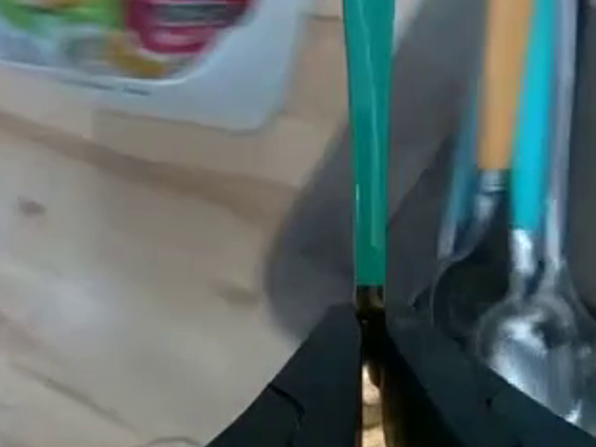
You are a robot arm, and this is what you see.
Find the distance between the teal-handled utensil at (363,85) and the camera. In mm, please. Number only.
95
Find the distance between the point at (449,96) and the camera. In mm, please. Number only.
294
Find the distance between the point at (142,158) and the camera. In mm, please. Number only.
348
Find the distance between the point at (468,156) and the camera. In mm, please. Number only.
253
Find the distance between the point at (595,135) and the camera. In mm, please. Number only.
266
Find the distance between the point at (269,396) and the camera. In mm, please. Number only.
72
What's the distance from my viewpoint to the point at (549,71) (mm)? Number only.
247
